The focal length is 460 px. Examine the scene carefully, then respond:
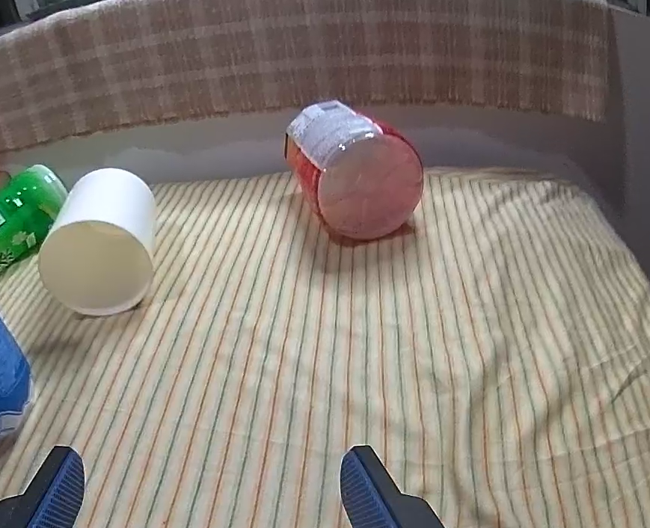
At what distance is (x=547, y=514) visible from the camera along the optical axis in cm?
16.5

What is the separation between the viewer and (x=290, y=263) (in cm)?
31.6

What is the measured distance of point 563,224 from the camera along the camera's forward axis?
341 millimetres

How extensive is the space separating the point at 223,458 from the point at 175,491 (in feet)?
0.090

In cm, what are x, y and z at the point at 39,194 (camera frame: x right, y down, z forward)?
(-23.4, -6.7, 33.1)

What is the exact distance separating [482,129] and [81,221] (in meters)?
0.364

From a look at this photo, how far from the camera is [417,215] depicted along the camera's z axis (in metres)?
0.355

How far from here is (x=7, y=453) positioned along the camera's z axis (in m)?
0.187

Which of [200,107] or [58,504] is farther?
[200,107]

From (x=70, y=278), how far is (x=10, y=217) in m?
0.125

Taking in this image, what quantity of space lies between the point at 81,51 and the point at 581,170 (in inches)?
20.46

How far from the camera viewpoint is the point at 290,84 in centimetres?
39.5

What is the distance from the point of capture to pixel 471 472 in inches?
7.31

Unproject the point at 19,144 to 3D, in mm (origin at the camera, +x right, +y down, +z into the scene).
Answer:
(-317, -143, 406)

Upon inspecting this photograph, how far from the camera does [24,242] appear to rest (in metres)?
0.331

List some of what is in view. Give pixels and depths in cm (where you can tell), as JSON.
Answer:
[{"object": "white cup", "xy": [102, 239], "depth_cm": 24.9}, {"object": "red-labelled clear cup", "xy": [360, 176]}]

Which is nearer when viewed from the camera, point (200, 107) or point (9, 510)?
point (9, 510)

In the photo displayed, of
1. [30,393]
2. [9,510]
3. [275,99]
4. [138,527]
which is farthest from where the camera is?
[275,99]
